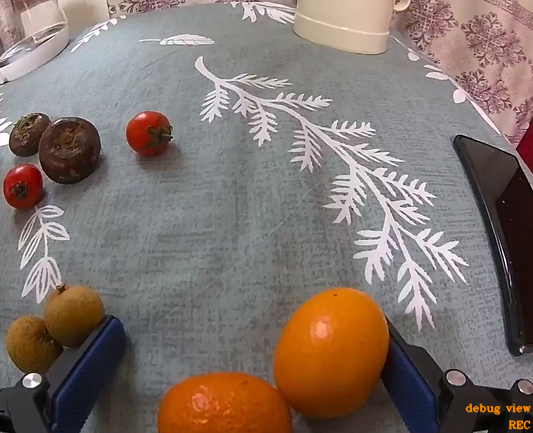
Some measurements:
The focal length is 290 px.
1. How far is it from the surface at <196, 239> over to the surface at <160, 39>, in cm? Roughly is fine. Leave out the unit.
29
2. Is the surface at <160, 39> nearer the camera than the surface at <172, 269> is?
No.
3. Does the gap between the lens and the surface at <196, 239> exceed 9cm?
Yes.
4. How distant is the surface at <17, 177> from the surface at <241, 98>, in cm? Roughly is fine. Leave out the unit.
16
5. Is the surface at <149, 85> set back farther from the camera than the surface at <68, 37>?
No.
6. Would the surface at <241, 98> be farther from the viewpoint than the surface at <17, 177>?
Yes.
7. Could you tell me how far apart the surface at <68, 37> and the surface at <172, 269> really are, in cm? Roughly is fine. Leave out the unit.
50
